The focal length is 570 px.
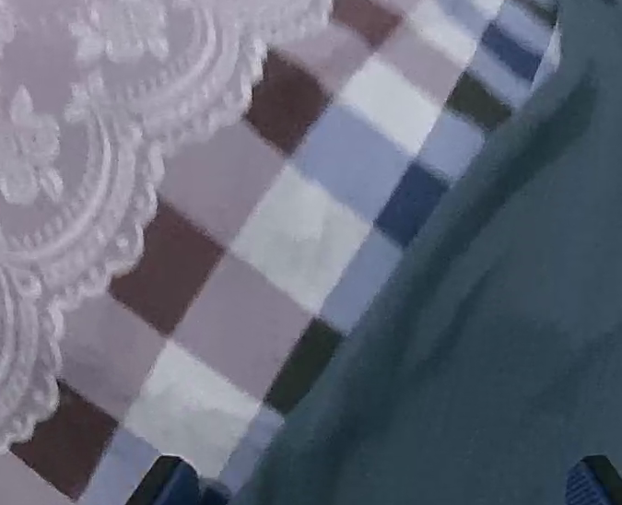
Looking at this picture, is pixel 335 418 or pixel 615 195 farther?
pixel 615 195

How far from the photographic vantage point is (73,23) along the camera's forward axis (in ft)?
0.437

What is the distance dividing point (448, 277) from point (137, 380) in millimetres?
79

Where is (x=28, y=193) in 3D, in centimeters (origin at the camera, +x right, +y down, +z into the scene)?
(-6.8, -1.6, 12.4)

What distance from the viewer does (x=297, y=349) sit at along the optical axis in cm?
13.3

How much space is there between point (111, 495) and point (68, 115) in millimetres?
93

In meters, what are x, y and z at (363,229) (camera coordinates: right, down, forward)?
(0.013, -0.006, 0.139)

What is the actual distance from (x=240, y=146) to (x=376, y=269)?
1.77 inches

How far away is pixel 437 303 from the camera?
136 millimetres

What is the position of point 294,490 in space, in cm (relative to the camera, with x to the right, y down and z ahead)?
(-0.5, 5.4, 12.2)

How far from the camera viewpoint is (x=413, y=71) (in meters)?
0.164

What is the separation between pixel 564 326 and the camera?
13.9 cm

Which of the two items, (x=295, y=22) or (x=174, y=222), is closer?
(x=174, y=222)

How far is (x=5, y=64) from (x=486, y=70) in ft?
0.488

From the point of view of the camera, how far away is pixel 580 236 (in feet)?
0.500

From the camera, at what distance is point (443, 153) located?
0.503ft

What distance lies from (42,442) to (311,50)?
124 mm

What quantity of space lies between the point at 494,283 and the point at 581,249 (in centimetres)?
3.4

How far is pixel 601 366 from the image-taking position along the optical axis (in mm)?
138

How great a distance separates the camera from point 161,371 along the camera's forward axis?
128 millimetres
